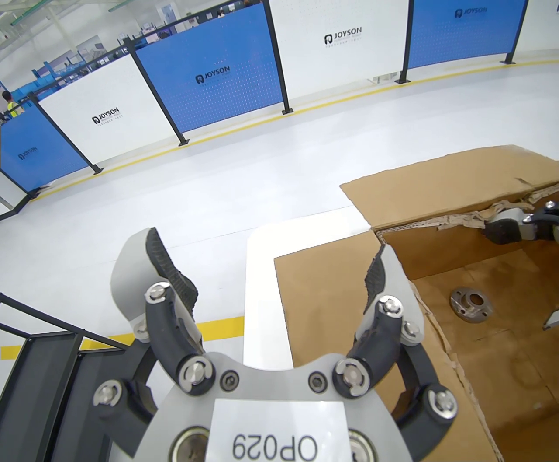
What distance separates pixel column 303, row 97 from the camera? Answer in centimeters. approx. 259.0 cm
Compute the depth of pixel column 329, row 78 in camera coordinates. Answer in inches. approx. 94.6 in
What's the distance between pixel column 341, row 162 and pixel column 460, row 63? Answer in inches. approx. 96.0 in
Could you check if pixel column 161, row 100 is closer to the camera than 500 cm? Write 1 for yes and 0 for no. 1
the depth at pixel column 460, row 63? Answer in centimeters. approx. 232.3 cm
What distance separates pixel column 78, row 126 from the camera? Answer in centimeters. approx. 254.2 cm
